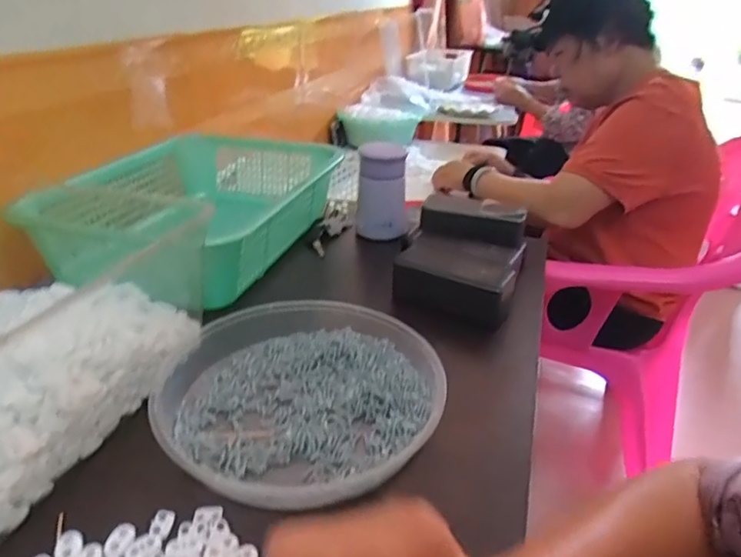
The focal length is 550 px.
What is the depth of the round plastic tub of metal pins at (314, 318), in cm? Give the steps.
Edge pixels: (147, 405), (444, 405)
Actual size ~ 25.3 cm
Apparent size = 444 - 147 = 297 px
Depth = focal length * actual size / apparent size = 550 * 25.3 / 297 = 46.9 cm
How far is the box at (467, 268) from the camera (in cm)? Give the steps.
Edge pixels: (395, 257), (514, 291)
Actual size ~ 14.7 cm
Apparent size = sqrt((514 - 395)**2 + (291 - 257)**2) = 124 px
Depth = focal length * actual size / apparent size = 550 * 14.7 / 124 = 65.2 cm
